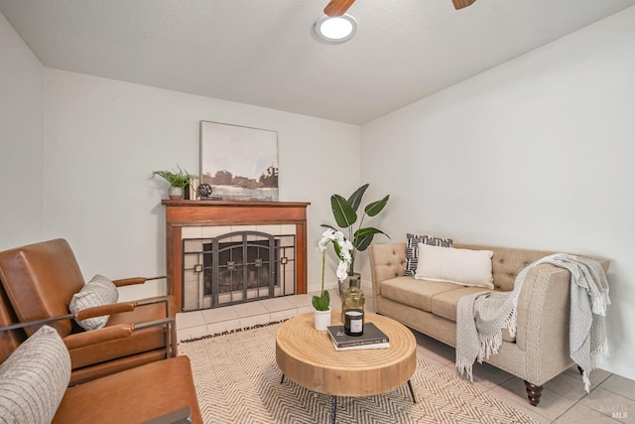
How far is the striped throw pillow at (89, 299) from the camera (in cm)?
165.7
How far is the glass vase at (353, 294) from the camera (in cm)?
187.0
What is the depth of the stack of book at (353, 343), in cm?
160.9
